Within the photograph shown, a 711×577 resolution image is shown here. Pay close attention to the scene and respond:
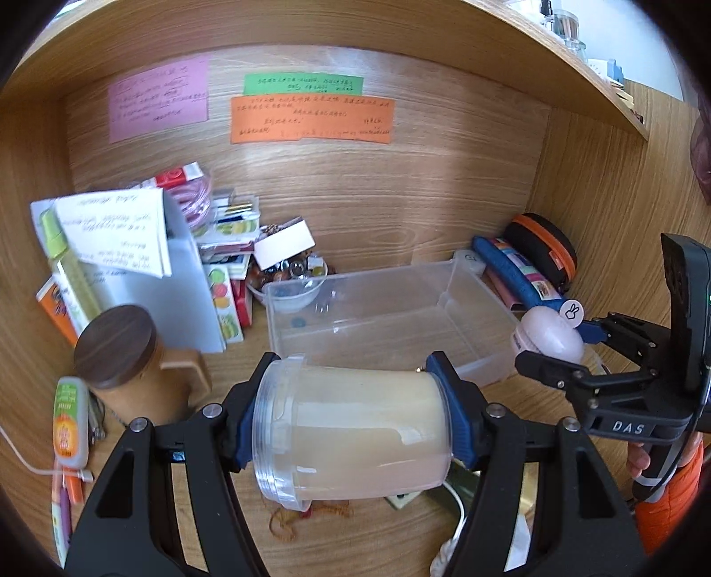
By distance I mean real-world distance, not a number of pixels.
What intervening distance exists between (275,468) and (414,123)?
0.399 m

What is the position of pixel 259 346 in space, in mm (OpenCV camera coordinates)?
(-117, 72, 314)

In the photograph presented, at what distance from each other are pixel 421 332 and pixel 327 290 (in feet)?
0.448

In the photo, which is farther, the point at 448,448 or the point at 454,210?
the point at 454,210

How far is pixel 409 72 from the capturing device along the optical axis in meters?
0.274

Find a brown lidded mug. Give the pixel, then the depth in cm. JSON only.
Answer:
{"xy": [129, 368], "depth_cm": 13.9}

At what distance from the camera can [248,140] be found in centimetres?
28.4

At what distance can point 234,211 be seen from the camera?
0.278 m

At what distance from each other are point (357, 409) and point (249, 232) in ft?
0.756

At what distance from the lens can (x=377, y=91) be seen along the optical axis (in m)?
0.285

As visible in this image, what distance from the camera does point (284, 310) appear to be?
1.067ft

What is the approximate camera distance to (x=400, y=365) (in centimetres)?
30.9

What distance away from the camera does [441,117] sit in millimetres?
328

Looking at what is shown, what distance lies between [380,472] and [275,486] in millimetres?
34

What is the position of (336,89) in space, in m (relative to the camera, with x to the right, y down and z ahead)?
(-0.023, -0.245, 0.273)

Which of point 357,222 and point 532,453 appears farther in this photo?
point 357,222

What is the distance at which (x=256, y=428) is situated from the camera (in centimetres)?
7.4

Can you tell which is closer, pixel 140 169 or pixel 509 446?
pixel 509 446
